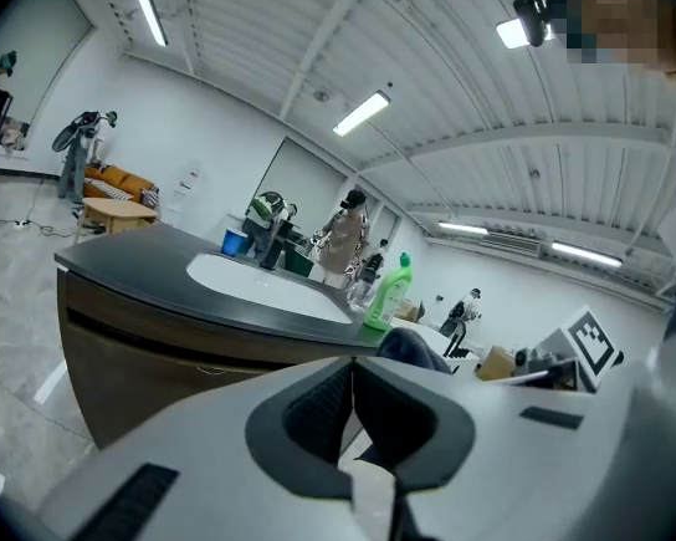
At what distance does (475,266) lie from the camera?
12.708ft

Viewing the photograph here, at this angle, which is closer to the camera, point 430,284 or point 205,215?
point 205,215

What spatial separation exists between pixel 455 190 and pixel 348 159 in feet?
7.249

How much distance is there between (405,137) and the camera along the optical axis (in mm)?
2331

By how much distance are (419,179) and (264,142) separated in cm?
303.7

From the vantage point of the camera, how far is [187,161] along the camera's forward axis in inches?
94.98

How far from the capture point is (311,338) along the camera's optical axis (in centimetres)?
32.1

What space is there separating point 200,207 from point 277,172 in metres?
1.546

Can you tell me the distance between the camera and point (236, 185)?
2.982 m

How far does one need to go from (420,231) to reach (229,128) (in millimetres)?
5134

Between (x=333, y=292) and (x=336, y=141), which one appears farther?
(x=336, y=141)

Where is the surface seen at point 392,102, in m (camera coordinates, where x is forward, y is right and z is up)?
(1.799, 0.652, 2.091)

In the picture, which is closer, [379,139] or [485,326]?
[379,139]

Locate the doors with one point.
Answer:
(150,358)

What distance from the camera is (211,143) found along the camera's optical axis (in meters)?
2.530

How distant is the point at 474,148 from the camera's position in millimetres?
1635

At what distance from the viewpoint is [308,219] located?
3.850 meters

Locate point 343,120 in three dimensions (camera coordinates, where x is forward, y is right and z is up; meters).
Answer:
(2.076, 0.056, 1.988)
